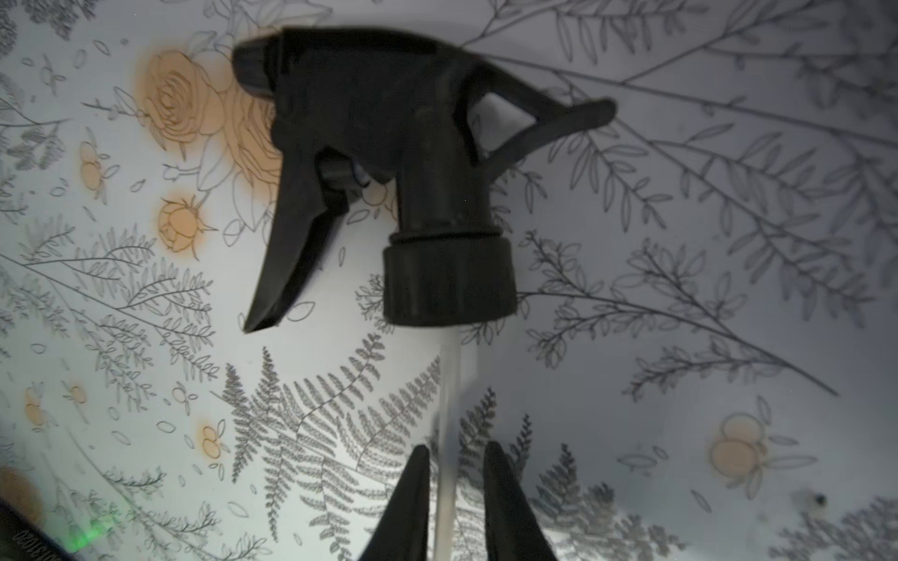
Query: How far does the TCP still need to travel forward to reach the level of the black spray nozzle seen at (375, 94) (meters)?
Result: 0.017 meters
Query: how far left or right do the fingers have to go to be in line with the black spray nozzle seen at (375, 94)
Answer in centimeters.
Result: 1.8 centimeters to the left
